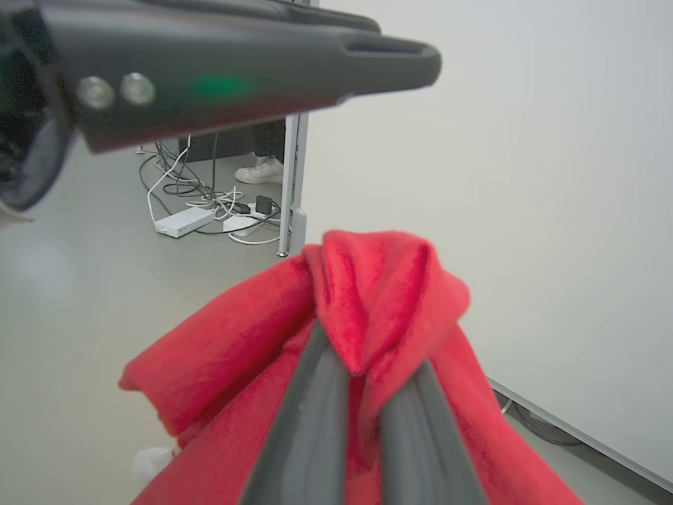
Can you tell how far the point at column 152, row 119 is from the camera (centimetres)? 6.8
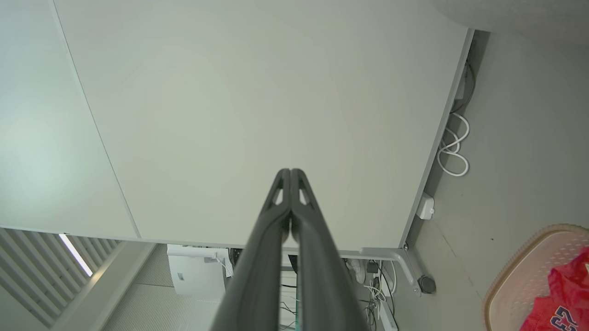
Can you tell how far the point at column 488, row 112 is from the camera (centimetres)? 62.2
